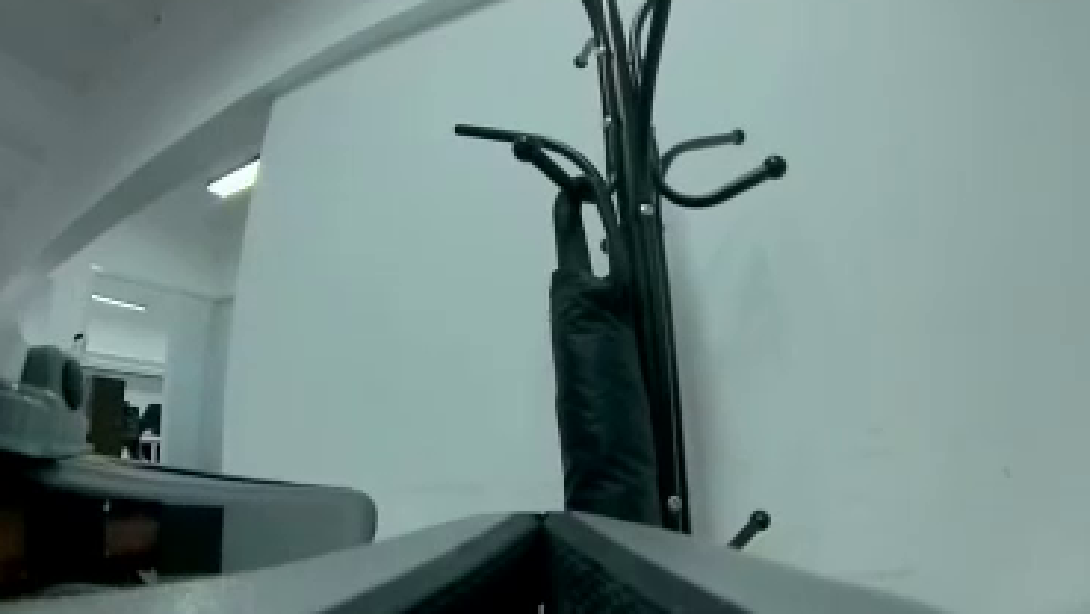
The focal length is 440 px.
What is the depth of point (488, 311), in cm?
81.3
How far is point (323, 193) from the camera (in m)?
1.12
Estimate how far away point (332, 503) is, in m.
0.11
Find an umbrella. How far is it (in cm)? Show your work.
Position in the image: (601, 373)
Edges: (554, 364), (639, 355)
Apparent span = sqrt((639 - 554)**2 + (364 - 355)**2) = 85 px
Real span ~ 6.2 cm
Depth = focal length * real span / apparent span = 440 * 6.2 / 85 = 32.1 cm
